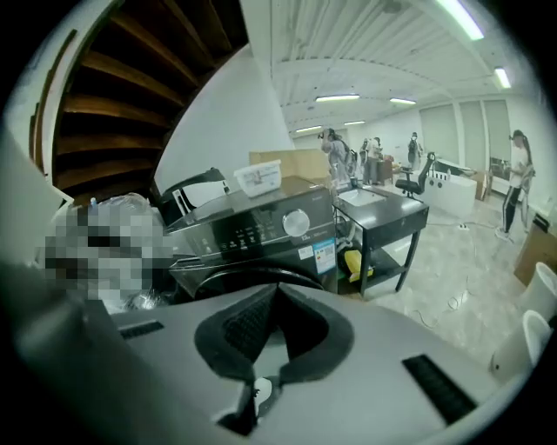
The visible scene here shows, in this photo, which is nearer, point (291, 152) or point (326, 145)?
point (291, 152)

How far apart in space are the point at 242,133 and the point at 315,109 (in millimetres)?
3253

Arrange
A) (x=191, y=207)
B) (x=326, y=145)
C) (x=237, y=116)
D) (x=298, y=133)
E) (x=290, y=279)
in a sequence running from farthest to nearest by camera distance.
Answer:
(x=298, y=133) → (x=326, y=145) → (x=237, y=116) → (x=191, y=207) → (x=290, y=279)

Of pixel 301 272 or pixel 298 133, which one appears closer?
pixel 301 272

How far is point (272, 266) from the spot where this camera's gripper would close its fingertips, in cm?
25.7

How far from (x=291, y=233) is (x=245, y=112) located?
1.51m

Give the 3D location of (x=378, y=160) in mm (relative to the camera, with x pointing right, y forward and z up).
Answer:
(2885, 3059, 1754)

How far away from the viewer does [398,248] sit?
4.190 ft

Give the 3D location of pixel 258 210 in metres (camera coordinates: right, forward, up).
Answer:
(-0.048, 0.299, 0.023)

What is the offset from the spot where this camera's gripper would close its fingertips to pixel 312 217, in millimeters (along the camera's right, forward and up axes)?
(91, 207, 60)

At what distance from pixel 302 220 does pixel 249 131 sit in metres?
1.41

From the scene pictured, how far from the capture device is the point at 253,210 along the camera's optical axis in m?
0.30

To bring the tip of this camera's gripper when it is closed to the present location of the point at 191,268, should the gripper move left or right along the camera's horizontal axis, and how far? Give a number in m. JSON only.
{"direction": "left", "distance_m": 0.277}

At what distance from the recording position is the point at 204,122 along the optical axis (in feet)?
3.67

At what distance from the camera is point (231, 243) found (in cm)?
32.3

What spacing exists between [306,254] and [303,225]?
0.09 m

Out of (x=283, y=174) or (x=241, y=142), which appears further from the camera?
(x=241, y=142)

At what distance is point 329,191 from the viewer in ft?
0.99

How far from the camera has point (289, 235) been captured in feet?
1.06

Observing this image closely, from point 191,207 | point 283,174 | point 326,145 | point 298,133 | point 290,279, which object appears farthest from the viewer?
point 298,133

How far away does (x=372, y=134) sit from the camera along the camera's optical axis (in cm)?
373.7

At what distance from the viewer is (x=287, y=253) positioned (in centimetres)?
34.0

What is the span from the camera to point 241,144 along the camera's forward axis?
128.9cm

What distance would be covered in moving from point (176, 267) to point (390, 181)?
16.183ft

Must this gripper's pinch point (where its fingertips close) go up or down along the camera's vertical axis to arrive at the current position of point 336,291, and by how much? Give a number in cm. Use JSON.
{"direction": "down", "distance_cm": 21.4}

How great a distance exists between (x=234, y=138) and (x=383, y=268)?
185.5cm

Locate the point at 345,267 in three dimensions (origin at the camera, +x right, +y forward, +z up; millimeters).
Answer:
(509, 896, -354)
